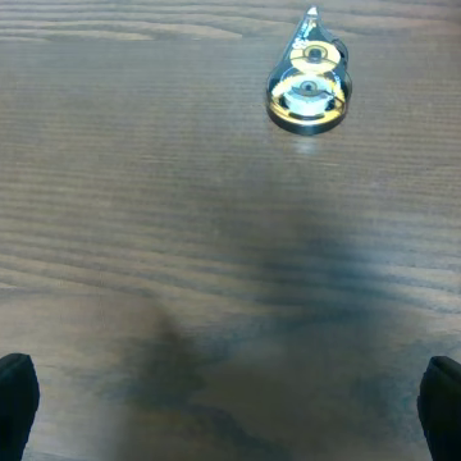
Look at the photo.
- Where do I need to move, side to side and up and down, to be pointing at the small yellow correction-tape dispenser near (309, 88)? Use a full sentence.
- Aligning the claw with the small yellow correction-tape dispenser near (309, 88) in the gripper's own frame takes 0.046m to the right and 0.042m up.
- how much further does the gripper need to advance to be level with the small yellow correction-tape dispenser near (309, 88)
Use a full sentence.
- For the fingertips to be even with the small yellow correction-tape dispenser near (309, 88), the arm must advance 0.167m.
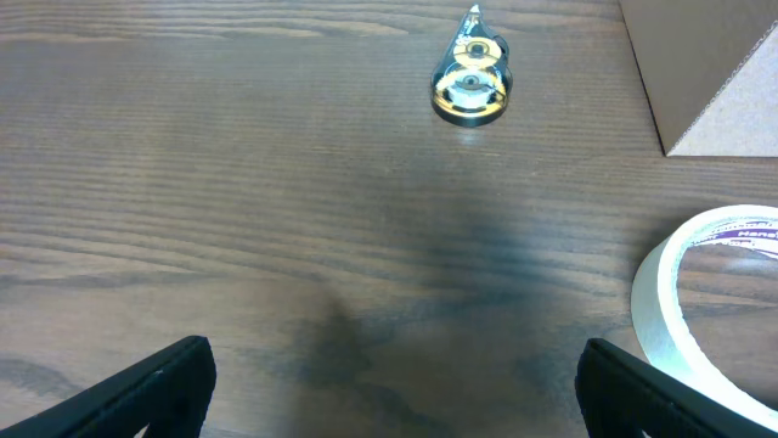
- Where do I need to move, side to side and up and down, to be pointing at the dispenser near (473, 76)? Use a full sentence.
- Aligning the claw with the dispenser near (473, 76) in the gripper's own frame takes 0.047m to the right and 0.047m up.
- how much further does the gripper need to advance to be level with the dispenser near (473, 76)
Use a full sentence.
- For the fingertips to be even with the dispenser near (473, 76), the arm must advance 0.170m.
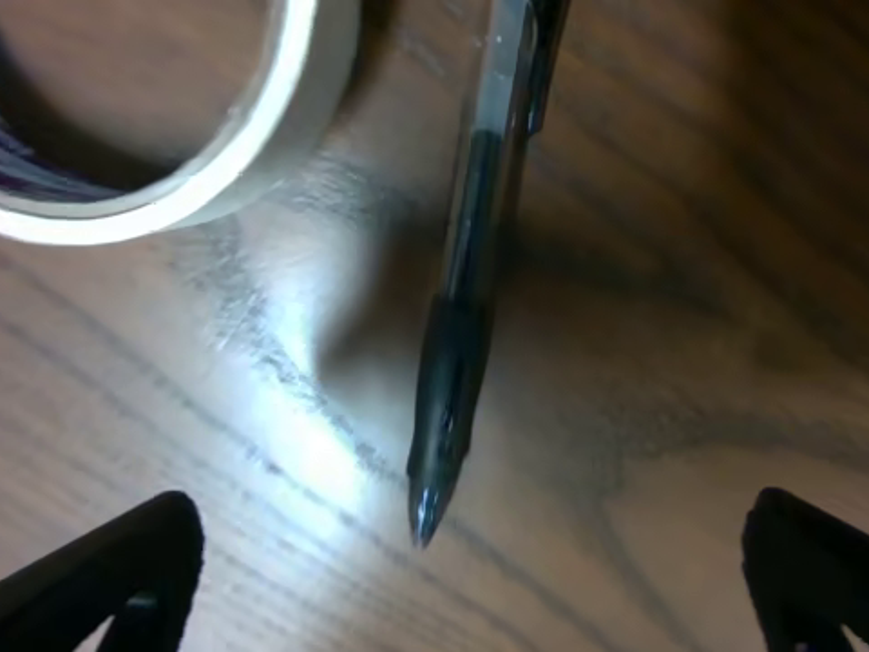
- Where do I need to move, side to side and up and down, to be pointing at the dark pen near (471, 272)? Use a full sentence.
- Aligning the claw with the dark pen near (471, 272) in the gripper's own frame takes 0.001m to the right and 0.033m up.
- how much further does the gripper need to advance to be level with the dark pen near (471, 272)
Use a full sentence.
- For the fingertips to be even with the dark pen near (471, 272), the arm must advance 0.035m.
